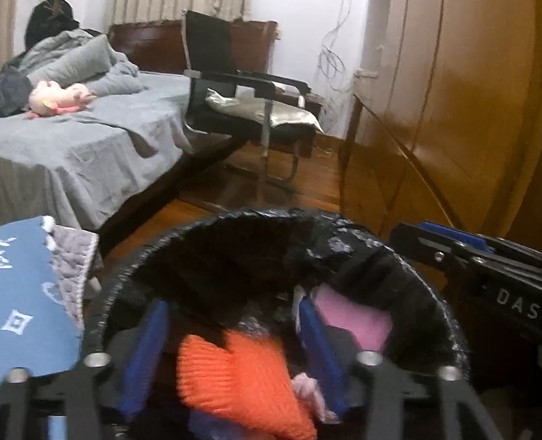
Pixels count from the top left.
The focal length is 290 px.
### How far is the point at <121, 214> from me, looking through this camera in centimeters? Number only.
93.2

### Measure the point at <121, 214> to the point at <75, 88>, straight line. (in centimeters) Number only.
56.7

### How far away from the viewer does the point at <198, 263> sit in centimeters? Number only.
31.7

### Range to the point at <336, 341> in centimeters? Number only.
9.2

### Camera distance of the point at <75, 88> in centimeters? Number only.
86.4

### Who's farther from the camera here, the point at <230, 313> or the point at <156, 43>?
point at <156, 43>

